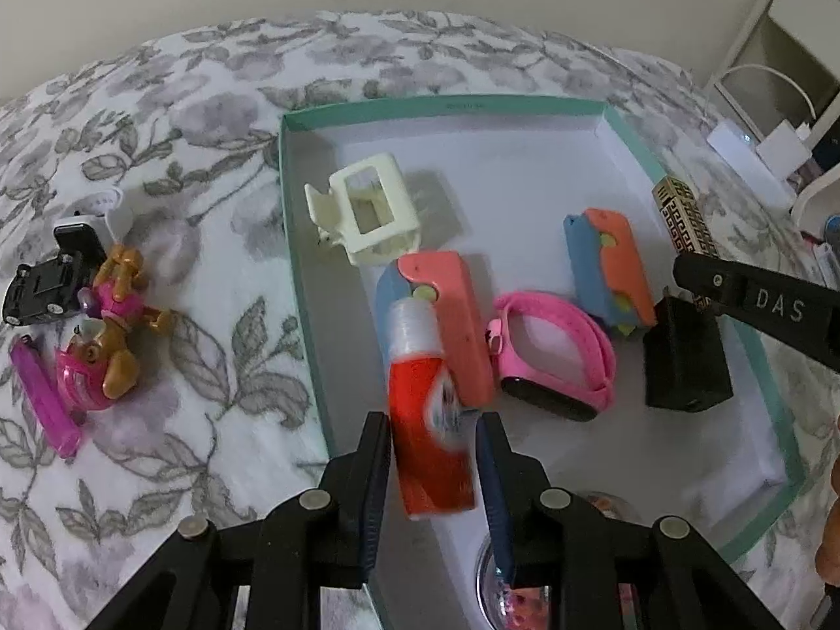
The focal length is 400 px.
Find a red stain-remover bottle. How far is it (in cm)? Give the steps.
Position in the image: (432, 455)
Opposite edges: (389, 411), (458, 400)
Span in pixels = sqrt((458 - 389)**2 + (411 - 400)**2) = 70 px
Actual span ~ 2.1 cm
Distance from the camera = focal length * actual span / span in pixels = 400 * 2.1 / 70 = 12.0 cm
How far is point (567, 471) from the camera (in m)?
0.161
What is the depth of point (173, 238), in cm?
18.8
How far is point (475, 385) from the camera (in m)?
0.153
